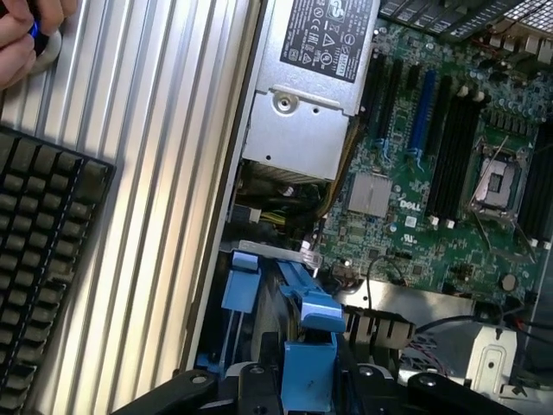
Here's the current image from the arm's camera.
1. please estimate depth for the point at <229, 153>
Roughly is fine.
20 cm
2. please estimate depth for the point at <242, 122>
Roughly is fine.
20 cm
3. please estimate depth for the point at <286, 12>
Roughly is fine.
21 cm
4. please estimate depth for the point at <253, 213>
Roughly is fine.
27 cm
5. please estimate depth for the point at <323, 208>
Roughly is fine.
29 cm
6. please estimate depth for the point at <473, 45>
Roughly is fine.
38 cm
